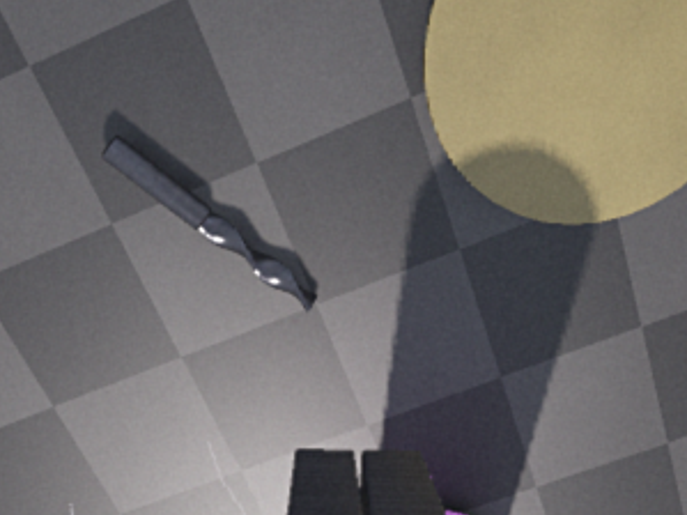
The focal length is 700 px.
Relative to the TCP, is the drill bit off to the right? No
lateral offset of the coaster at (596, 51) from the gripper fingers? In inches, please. I'd say 3.0 inches right.
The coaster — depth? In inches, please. It's about 8.0 inches away.
